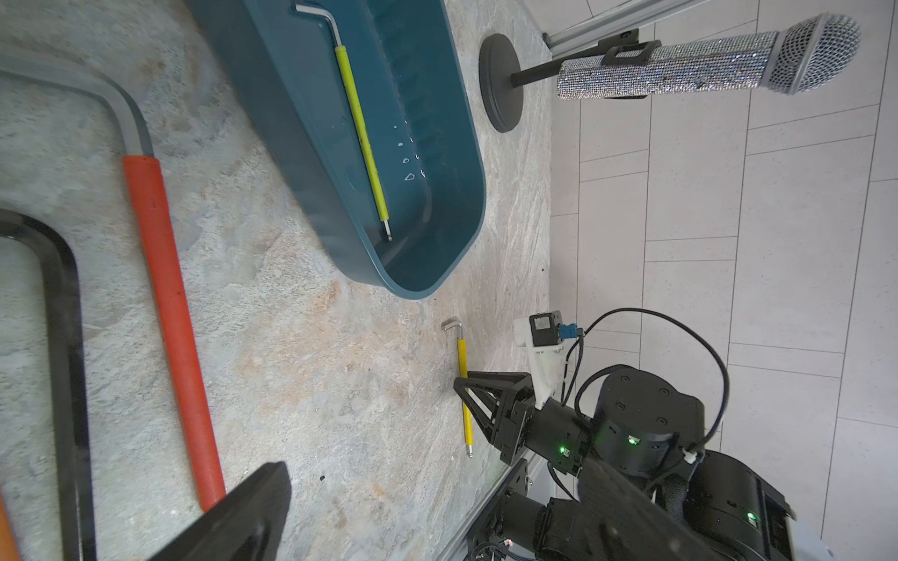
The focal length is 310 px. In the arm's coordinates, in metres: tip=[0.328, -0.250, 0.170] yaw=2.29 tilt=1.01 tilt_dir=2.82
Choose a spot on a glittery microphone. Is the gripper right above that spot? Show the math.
Glittery microphone: at (790, 61)
Spot straight below the gripper: (224, 381)
Gap right in the picture ~ 0.289 m
Gap up in the picture ~ 0.215 m
Picture right, in the arm's axes = (cos(yaw), sin(yaw)) = (cos(2.29), sin(2.29)) = (-0.659, 0.752)
Picture up, in the arm's axes = (-sin(yaw), cos(yaw)) = (-0.752, -0.659)
Move = gap right * picture right + gap up * picture up = 0.289 * (-0.659, 0.752) + 0.215 * (-0.752, -0.659) = (-0.352, 0.076) m
New position = tip + move = (0.328, -0.250) + (-0.352, 0.076) = (-0.024, -0.174) m
Distance to move = sqrt((-0.352)**2 + 0.076**2) = 0.360 m
Lined up (within 0.02 m)? 0.360 >= 0.02, so no
